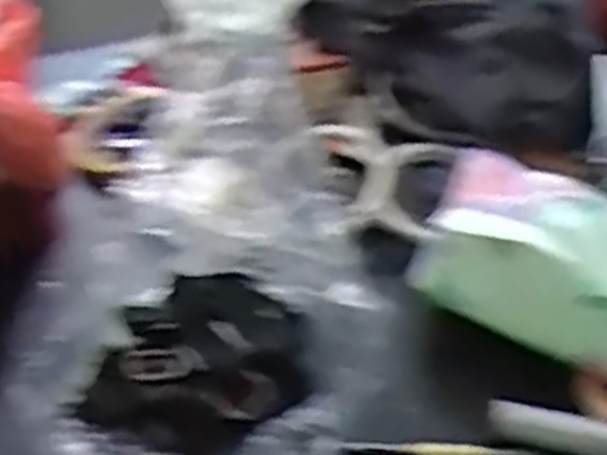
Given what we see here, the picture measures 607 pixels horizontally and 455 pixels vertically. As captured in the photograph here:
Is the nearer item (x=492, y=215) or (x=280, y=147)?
(x=492, y=215)

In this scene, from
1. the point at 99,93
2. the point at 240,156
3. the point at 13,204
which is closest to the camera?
the point at 13,204

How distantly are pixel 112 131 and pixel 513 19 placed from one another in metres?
0.304

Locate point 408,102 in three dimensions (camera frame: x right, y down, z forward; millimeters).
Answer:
(81, -97, 747)

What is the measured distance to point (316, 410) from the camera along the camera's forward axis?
46.5 centimetres

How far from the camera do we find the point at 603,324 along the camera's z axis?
495 mm

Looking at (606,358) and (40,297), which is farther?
(606,358)

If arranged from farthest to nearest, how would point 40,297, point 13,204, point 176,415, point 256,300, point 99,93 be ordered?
point 99,93 → point 13,204 → point 256,300 → point 176,415 → point 40,297

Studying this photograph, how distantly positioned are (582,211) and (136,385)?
248 mm

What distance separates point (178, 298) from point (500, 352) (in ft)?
0.747

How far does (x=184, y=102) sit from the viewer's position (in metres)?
0.552

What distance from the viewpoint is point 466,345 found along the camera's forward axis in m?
0.628

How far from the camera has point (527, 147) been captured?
24.63 inches

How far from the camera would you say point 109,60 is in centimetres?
89.2

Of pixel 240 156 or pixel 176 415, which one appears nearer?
pixel 176 415

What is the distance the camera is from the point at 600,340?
50.2 centimetres

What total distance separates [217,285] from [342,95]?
0.269 metres

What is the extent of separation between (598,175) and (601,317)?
0.112 meters

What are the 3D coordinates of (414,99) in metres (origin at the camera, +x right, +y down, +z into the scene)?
(0.086, -0.100, 0.747)

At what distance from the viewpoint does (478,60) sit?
65.7 cm

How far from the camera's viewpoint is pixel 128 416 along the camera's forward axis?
486mm

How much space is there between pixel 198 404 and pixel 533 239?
7.62 inches

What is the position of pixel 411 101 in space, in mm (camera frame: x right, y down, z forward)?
(84, -98, 746)
